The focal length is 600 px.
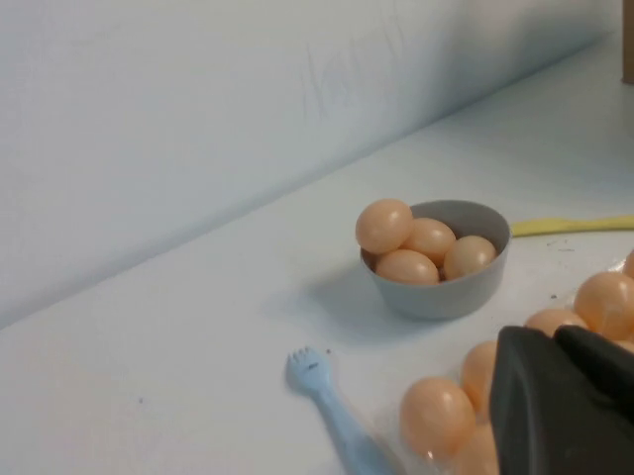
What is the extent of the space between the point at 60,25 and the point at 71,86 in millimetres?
57

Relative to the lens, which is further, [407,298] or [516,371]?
[407,298]

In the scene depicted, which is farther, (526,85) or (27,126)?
(526,85)

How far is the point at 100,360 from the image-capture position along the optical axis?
0.588 metres

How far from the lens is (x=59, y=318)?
67.8 centimetres

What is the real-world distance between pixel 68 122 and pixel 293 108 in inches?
9.82

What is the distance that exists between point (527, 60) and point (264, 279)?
52.5cm

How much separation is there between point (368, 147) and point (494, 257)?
34.4 centimetres

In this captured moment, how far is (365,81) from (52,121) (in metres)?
0.363

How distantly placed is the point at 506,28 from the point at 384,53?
0.200 metres

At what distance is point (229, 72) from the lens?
2.150 ft

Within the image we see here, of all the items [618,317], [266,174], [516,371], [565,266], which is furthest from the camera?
[266,174]

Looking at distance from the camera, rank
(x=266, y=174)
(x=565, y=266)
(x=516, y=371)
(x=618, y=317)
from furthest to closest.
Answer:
(x=266, y=174) → (x=565, y=266) → (x=618, y=317) → (x=516, y=371)

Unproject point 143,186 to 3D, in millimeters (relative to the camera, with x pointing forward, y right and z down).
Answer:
(665, -193, -63)

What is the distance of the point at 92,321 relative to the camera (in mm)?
654

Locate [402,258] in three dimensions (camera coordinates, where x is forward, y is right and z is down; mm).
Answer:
(495, 69, 13)

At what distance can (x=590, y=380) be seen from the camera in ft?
0.304

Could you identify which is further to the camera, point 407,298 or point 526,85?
point 526,85

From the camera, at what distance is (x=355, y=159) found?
0.793 metres

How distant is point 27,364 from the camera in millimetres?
618

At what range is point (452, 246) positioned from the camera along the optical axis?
1.679 feet

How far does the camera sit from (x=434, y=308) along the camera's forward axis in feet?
1.573

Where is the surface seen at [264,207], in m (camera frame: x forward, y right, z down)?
(0.761, -0.070, -0.046)
